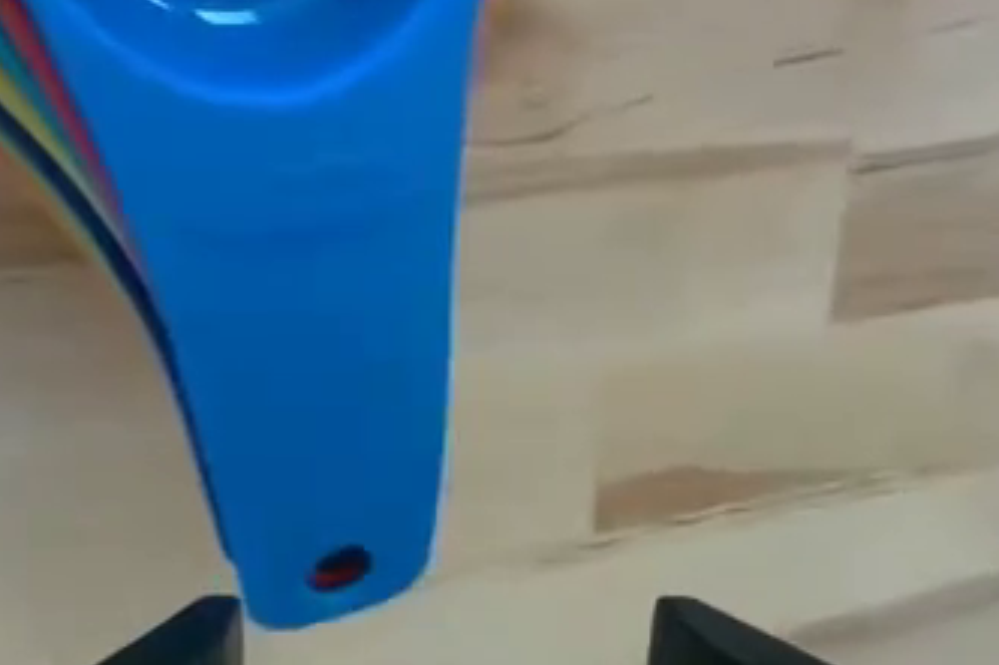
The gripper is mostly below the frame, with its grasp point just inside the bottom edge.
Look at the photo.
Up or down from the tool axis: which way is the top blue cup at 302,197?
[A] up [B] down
A
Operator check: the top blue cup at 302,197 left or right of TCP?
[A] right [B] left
B
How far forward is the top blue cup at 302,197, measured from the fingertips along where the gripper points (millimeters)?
17 millimeters
